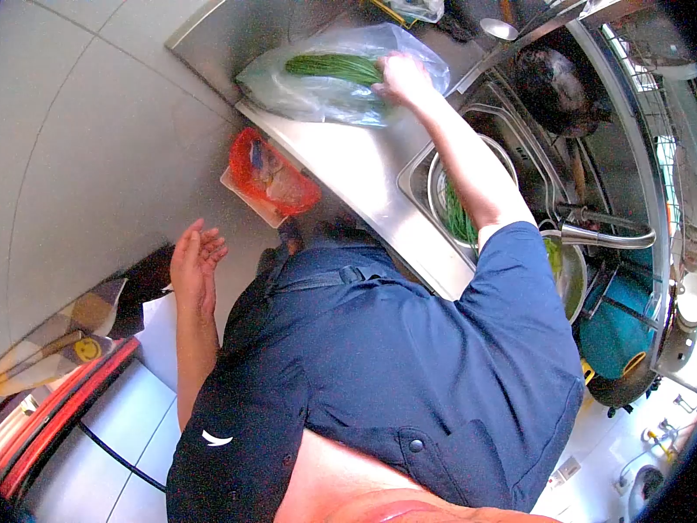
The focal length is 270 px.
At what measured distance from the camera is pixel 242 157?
2.055ft

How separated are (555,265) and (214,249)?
976 millimetres

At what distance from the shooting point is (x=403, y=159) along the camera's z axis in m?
0.578

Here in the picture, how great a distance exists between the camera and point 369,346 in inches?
9.24

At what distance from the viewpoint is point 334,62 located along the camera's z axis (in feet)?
1.343

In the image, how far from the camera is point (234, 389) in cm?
22.7

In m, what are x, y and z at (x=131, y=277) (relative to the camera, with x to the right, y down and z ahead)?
(-0.591, 0.055, 0.558)

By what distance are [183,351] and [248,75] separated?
492mm

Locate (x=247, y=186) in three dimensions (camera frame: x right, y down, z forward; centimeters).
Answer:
(-27.3, -20.2, 67.3)

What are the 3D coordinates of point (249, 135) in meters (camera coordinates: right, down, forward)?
(-0.248, -0.320, 0.590)

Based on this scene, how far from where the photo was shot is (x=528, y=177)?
67.3cm

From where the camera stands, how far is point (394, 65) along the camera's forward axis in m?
0.350

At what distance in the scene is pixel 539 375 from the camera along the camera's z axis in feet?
0.503

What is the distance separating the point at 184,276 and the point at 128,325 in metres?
0.501

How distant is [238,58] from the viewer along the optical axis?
1.230 ft
